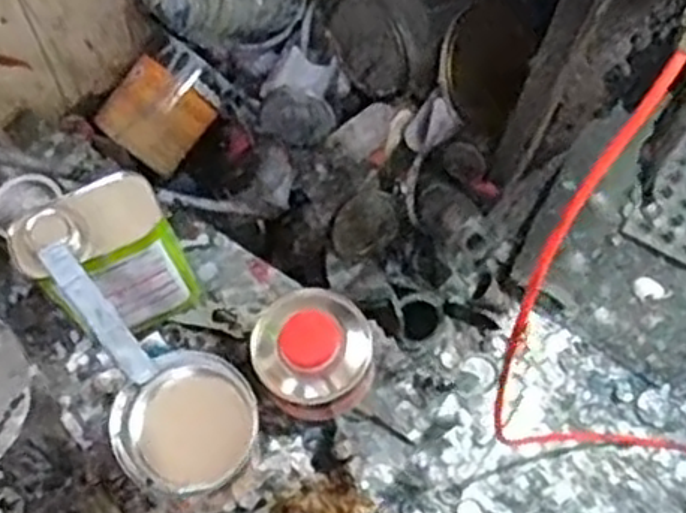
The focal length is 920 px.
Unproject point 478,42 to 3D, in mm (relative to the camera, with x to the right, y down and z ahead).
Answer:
(167, -265, 1143)

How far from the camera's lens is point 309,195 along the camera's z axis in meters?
1.093

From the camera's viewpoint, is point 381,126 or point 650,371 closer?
point 381,126

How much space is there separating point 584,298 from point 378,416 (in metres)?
0.734

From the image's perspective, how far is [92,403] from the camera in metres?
0.810

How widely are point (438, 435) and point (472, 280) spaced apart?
0.812 feet

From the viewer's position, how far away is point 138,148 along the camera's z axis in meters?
1.023

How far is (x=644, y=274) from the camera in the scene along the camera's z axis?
4.873ft

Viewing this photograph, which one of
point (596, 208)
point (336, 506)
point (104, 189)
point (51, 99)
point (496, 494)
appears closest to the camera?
point (104, 189)

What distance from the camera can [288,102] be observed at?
3.559ft

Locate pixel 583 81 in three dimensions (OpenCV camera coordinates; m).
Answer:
(0.227, -0.166, 0.880)

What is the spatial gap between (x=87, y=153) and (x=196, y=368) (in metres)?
0.331

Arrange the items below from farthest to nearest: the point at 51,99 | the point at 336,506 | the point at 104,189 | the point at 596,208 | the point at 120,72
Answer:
the point at 596,208 > the point at 120,72 > the point at 51,99 > the point at 336,506 > the point at 104,189

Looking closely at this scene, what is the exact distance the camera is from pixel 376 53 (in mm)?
1056

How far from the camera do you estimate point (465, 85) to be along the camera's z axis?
114.7cm

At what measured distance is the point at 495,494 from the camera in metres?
1.353

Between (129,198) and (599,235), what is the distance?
0.995m

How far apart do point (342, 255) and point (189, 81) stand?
0.282m

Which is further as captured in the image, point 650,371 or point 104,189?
point 650,371

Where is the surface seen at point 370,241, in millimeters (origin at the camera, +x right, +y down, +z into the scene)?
(34, -19, 1146)

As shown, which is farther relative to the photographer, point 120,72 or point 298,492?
point 120,72

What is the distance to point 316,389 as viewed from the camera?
80.8 cm

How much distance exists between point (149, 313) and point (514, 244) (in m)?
0.797
